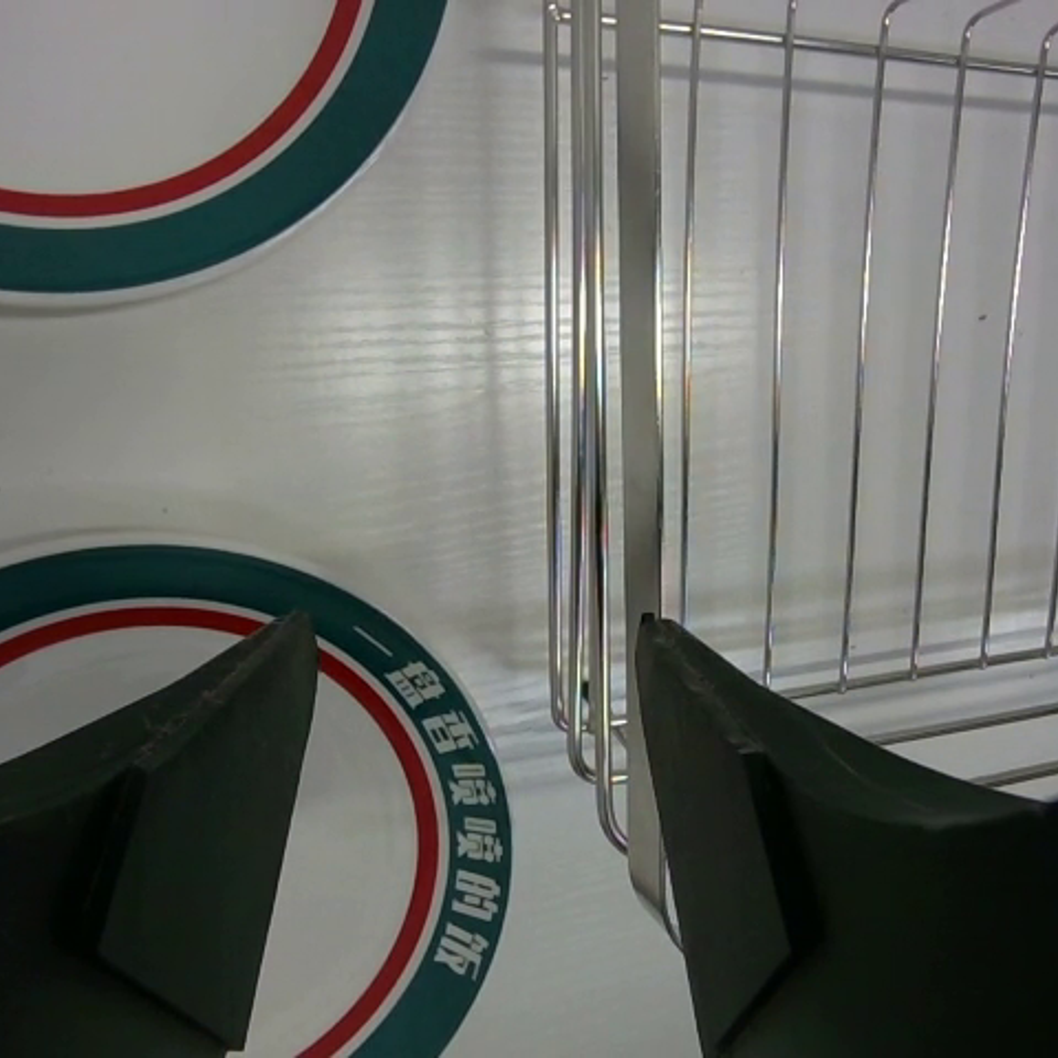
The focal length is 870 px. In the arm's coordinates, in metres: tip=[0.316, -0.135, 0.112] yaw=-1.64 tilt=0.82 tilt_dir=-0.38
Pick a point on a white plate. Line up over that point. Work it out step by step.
White plate: at (25, 651)
Going straight down, the gripper lands at: (372, 560)
Offset right in the picture ≈ -0.091 m
Offset up in the picture ≈ -0.019 m
Picture right, in the arm's axes = (cos(yaw), sin(yaw)) = (cos(-1.64), sin(-1.64)) = (-0.069, -0.998)
Picture up, in the arm's axes = (-sin(yaw), cos(yaw)) = (0.998, -0.069)
Move = offset right × picture right + offset up × picture up = -0.091 × (-0.069, -0.998) + (-0.019) × (0.998, -0.069) = (-0.013, 0.092) m
New position = tip + move = (0.316, -0.135) + (-0.013, 0.092) = (0.303, -0.043) m
Distance to move = √((-0.013)² + 0.092²) = 0.093 m
Lined up already (within 0.02 m)? 0.093 ≥ 0.02, so no
